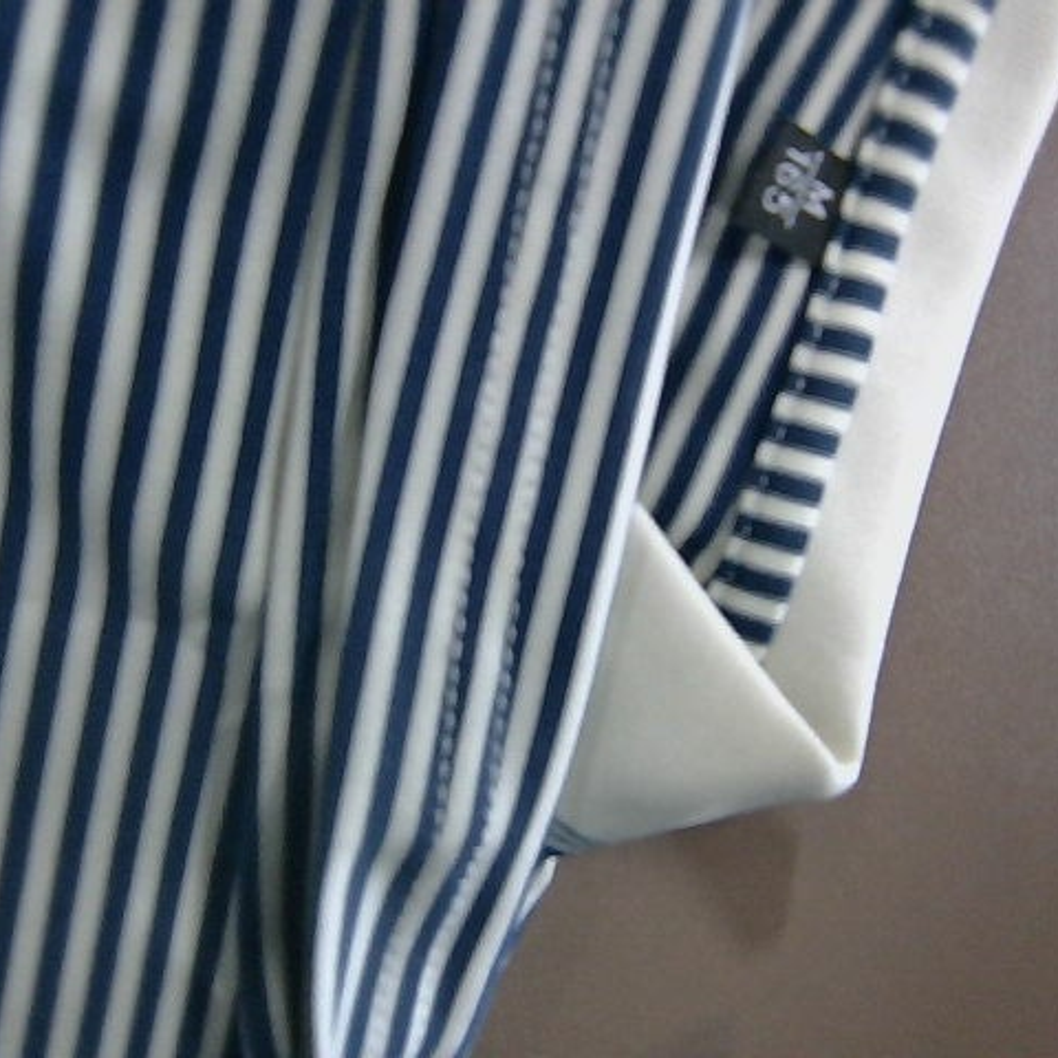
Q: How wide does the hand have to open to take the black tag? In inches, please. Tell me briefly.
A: 0.6 in wide.
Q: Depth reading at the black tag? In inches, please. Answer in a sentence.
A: I'd say 5.7 in.
